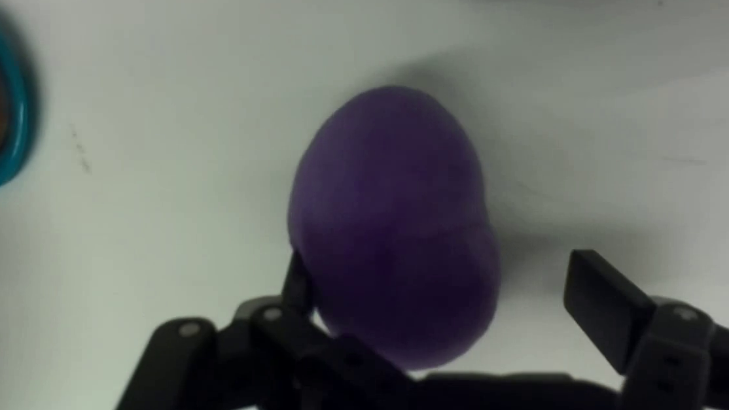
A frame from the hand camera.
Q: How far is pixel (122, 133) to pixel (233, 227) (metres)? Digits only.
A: 0.068
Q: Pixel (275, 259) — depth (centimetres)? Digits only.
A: 20.2
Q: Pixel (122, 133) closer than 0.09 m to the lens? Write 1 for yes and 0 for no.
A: 0
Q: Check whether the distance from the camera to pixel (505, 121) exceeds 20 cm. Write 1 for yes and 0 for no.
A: 0
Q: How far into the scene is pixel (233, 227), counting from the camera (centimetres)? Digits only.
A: 20.5
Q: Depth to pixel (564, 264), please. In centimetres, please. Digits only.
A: 17.2
